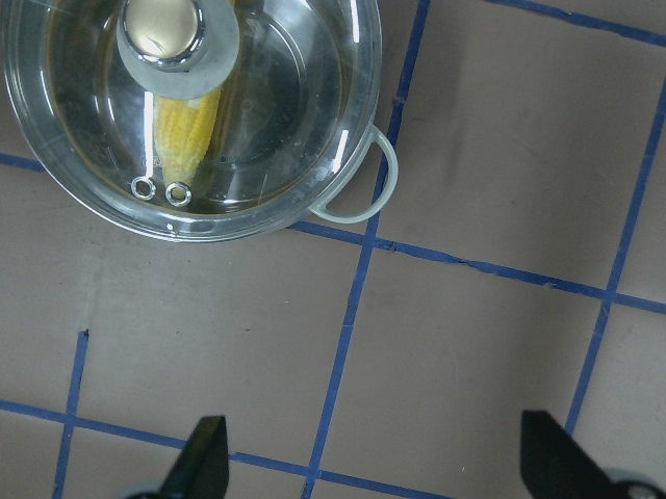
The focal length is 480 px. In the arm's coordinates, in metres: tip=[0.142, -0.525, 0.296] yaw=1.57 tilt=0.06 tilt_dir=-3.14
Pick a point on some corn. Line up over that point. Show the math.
Corn: pixel (183, 125)
Spot straight below the gripper: (349, 293)
Gap right in the picture ≈ -0.121 m
Gap up in the picture ≈ 0.142 m
Picture right, in the arm's axes = (cos(yaw), sin(yaw)) = (cos(1.57), sin(1.57)) = (0.001, 1.000)
Picture up, in the arm's axes = (-sin(yaw), cos(yaw)) = (-1.000, 0.001)
Move = gap right × picture right + gap up × picture up = -0.121 × (0.001, 1.000) + 0.142 × (-1.000, 0.001) = (-0.142, -0.121) m
New position = tip + move = (0.142, -0.525) + (-0.142, -0.121) = (0.000, -0.646) m
Length of the move = √((-0.142)² + (-0.121)²) = 0.187 m
Lined up before the move (within 0.02 m)? 0.187 ≥ 0.02, so no
